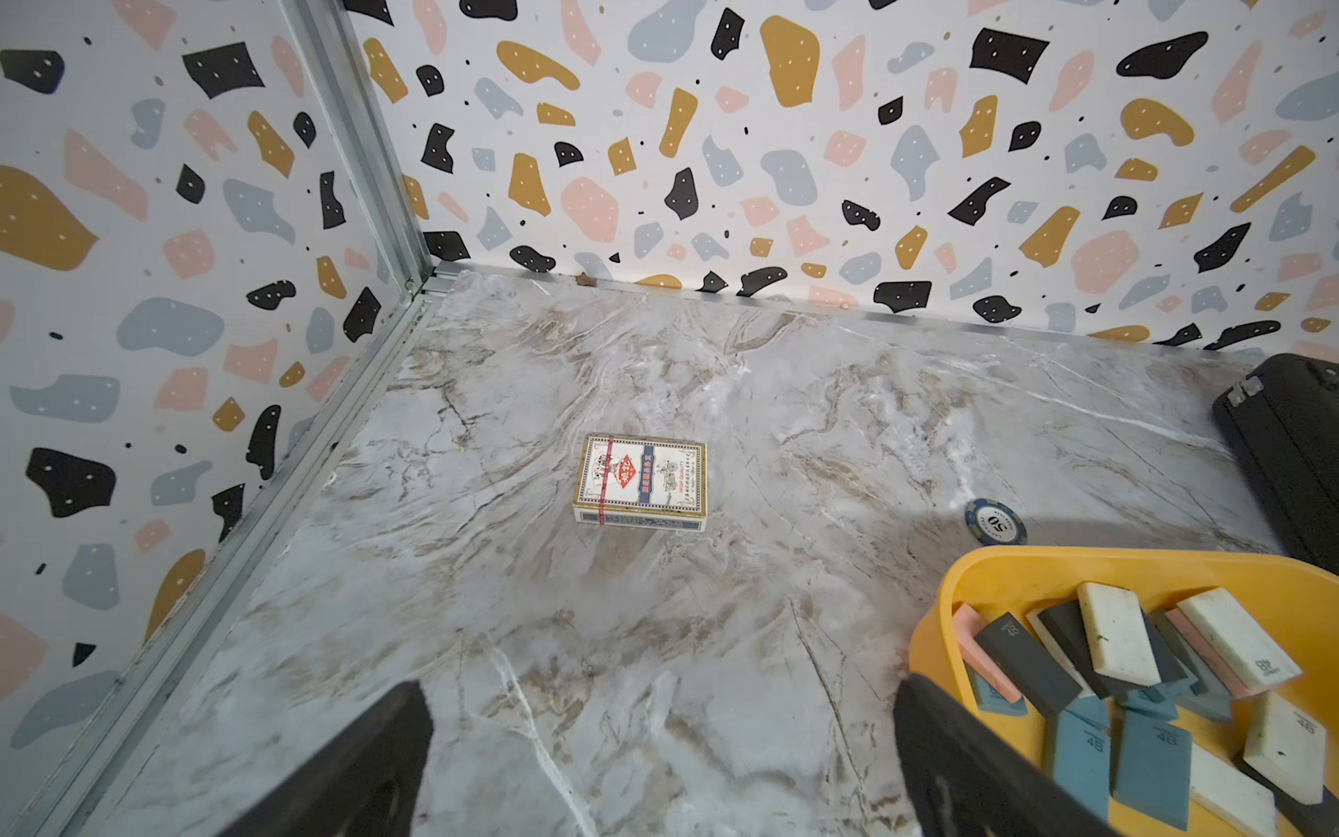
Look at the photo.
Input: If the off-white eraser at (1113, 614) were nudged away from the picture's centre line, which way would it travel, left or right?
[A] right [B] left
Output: A
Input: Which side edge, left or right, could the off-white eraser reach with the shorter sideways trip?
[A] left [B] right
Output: B
